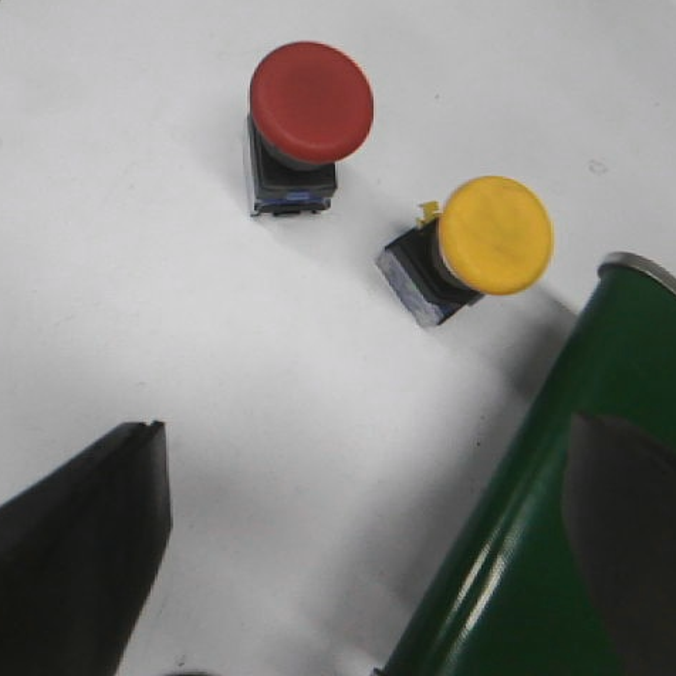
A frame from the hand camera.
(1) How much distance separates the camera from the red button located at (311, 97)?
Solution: 8.3in
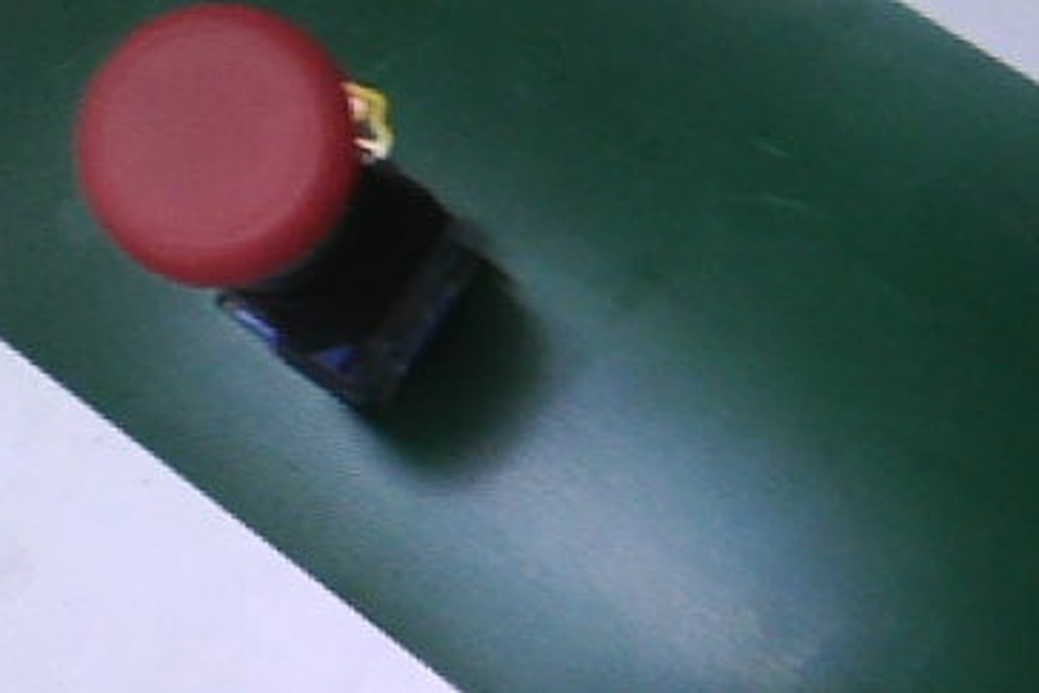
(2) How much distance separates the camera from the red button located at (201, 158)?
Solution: 5.7in
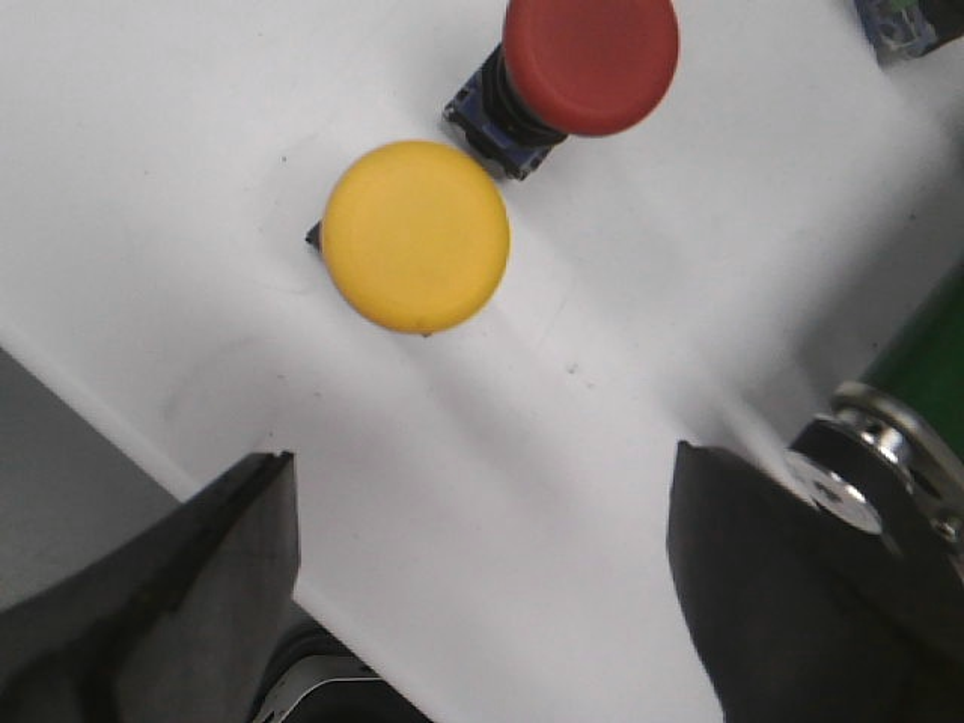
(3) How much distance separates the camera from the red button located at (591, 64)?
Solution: 6.0in
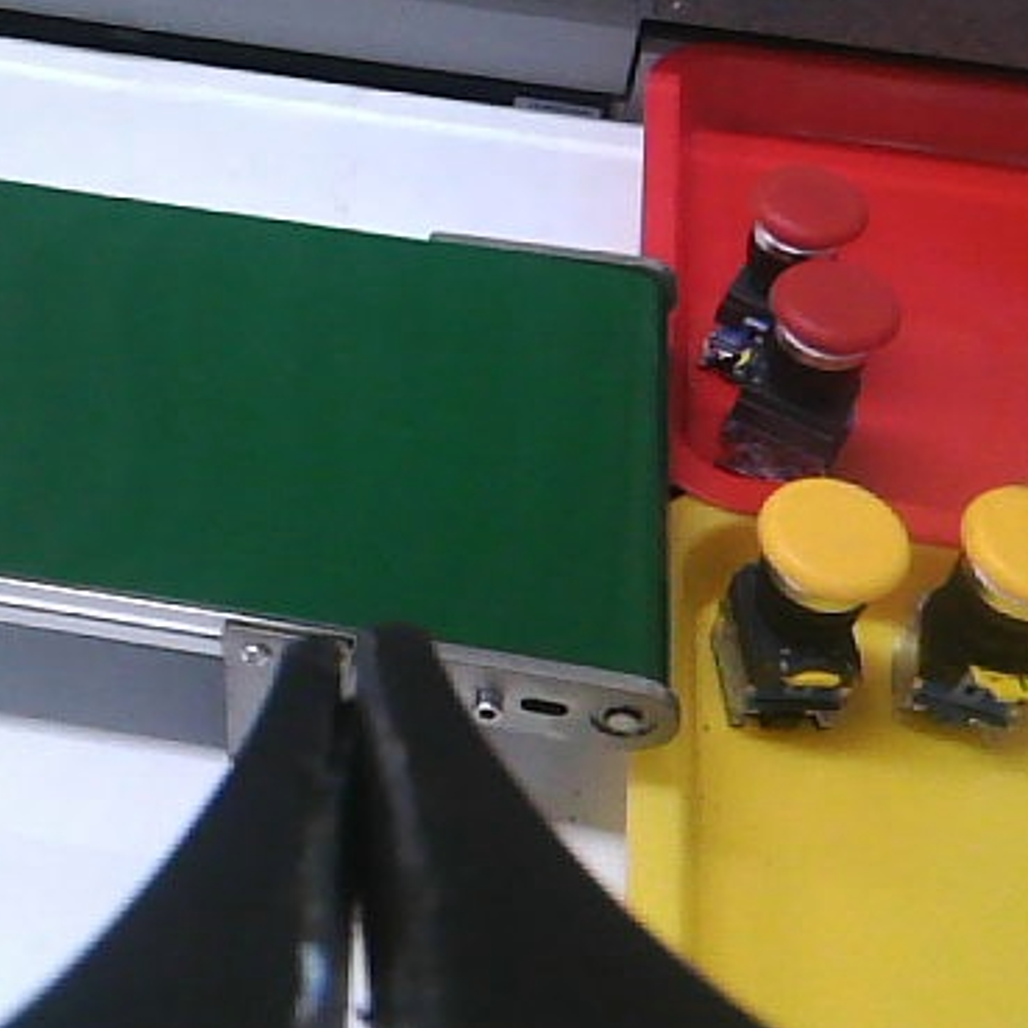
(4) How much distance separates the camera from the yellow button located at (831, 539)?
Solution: 13.9in
